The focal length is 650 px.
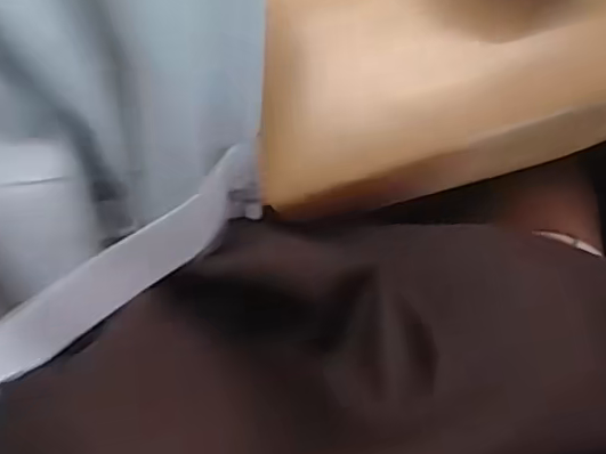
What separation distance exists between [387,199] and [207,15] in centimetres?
14.0

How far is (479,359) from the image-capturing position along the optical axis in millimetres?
286

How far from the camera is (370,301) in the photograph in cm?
31.2

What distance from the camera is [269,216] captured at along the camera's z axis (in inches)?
13.97

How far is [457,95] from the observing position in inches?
15.00

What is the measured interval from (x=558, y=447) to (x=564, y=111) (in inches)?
7.97

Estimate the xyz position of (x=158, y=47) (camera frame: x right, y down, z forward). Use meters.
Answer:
(-0.062, -0.081, 0.297)

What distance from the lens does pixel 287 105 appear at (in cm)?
40.3

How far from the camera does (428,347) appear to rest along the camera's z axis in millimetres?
299

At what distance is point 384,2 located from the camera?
39.5 cm

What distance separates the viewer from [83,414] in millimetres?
261

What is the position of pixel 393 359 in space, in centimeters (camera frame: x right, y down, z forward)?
(4.3, 6.0, 29.9)

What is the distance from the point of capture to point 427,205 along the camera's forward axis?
1.401 feet

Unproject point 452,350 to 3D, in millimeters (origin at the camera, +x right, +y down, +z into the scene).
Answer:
(70, 56, 293)

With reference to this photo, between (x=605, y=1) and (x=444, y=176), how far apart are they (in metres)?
0.142

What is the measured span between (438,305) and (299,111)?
159 mm
